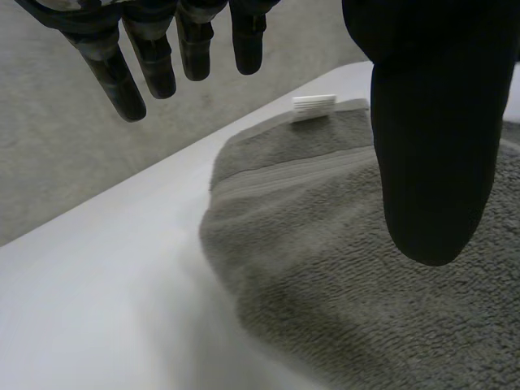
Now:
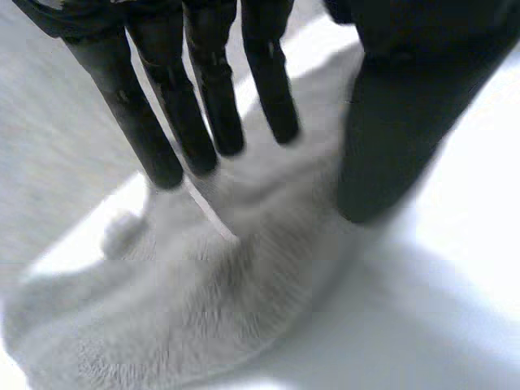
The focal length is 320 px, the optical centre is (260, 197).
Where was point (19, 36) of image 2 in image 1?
out of view
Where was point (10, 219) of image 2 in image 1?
out of view
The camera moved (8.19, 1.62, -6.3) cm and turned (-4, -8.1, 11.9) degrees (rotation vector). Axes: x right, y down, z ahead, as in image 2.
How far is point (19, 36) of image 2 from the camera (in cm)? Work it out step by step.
In image 1: out of view, so can't triangulate
Estimated depth ≈ 54.0 cm
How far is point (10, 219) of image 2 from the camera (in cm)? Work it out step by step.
In image 1: out of view, so can't triangulate
Estimated depth ≈ 60.0 cm
